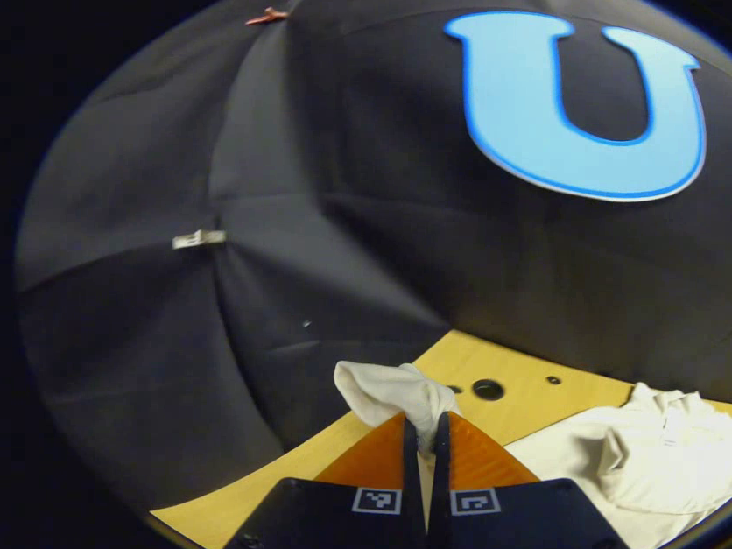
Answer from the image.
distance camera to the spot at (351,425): 336 mm
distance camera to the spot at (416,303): 560 mm
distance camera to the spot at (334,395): 645 mm
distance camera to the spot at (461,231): 391 mm
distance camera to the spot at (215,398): 551 mm
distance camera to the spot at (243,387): 590 mm
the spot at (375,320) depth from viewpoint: 589 mm
